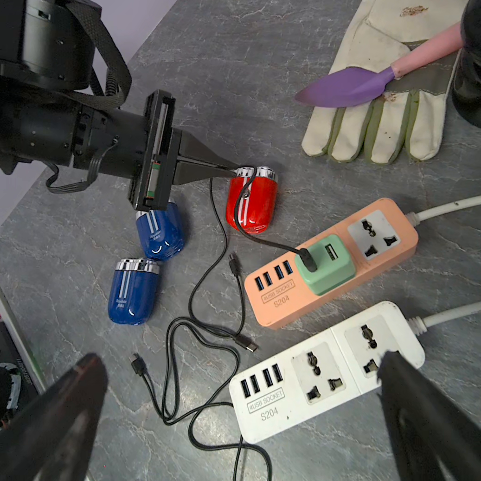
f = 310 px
(1) Measure the gap from the fingertips to the green adapter. Report lengths in centimeters. Digits only.
Solution: 16.0
